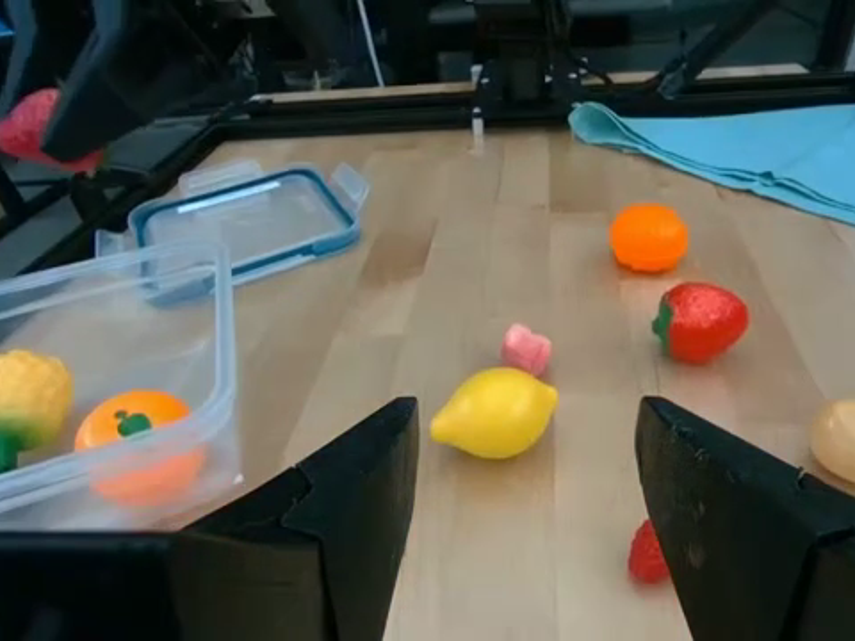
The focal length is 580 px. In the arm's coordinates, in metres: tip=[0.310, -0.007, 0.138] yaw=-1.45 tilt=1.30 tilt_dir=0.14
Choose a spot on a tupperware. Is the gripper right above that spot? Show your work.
Tupperware: pixel (65, 385)
Going straight down, the gripper lands: below the image
Gap right in the image: about -0.248 m
Gap up in the image: about 0.160 m
Image right, in the arm's axes = (cos(yaw), sin(yaw)) = (cos(-1.45), sin(-1.45)) = (0.121, -0.993)
Image up, in the arm's axes = (-sin(yaw), cos(yaw)) = (0.993, 0.121)
Move = gap right * image right + gap up * image up = -0.248 * (0.121, -0.993) + 0.160 * (0.993, 0.121) = (0.129, 0.266) m
Goal = tip + move = (0.310, -0.007) + (0.129, 0.266) = (0.439, 0.259) m
Distance to move = sqrt(0.129^2 + 0.266^2) = 0.296 m
Lined up (within 0.02 m)? 0.296 >= 0.02, so no
